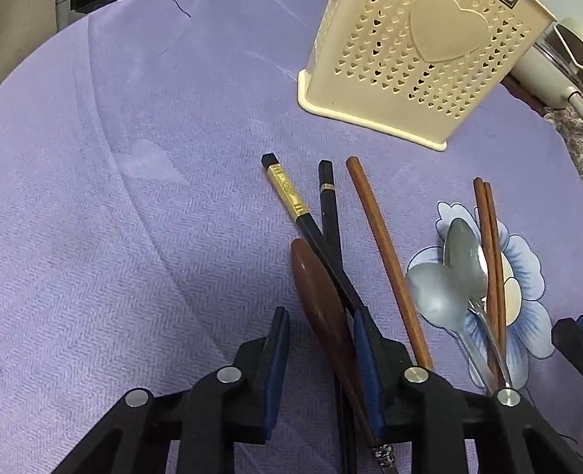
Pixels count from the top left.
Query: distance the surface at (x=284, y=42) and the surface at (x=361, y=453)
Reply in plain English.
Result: Going straight from the surface at (x=284, y=42) to the surface at (x=361, y=453) covers 12.9 inches.
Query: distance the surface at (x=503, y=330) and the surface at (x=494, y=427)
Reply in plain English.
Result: Going straight from the surface at (x=503, y=330) to the surface at (x=494, y=427) covers 5.3 inches.
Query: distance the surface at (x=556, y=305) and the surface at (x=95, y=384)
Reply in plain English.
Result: Going straight from the surface at (x=556, y=305) to the surface at (x=95, y=384) covers 12.1 inches.
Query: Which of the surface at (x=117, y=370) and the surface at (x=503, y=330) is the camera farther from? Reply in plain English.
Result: Seen from the camera, of the surface at (x=117, y=370) and the surface at (x=503, y=330) the further one is the surface at (x=503, y=330).
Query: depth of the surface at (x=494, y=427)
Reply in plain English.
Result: The z-distance from the camera to the surface at (x=494, y=427) is 1.9 inches.
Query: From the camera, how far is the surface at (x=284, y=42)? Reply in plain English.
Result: The range from the camera to the surface at (x=284, y=42) is 10.5 inches.
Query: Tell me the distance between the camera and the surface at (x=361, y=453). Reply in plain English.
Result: From the viewpoint of this photo, the surface at (x=361, y=453) is 4.2 inches away.
